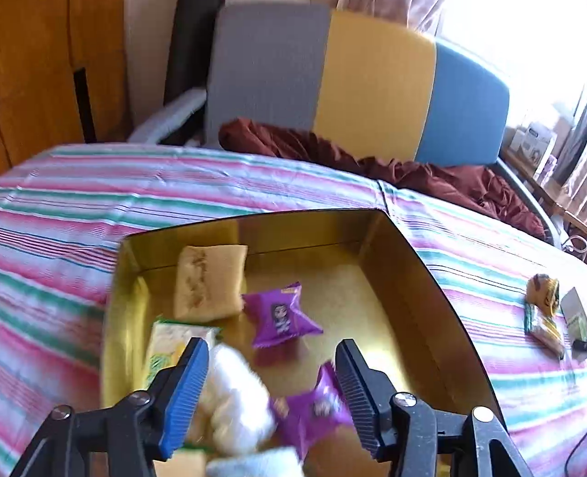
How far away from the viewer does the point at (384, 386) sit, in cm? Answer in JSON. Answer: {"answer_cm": 7.8}
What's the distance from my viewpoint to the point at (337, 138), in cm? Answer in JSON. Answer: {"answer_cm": 91.5}
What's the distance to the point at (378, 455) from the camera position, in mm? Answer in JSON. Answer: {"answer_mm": 57}
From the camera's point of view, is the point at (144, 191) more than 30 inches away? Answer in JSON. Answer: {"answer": false}
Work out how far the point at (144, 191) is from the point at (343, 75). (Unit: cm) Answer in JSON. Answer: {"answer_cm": 75.1}
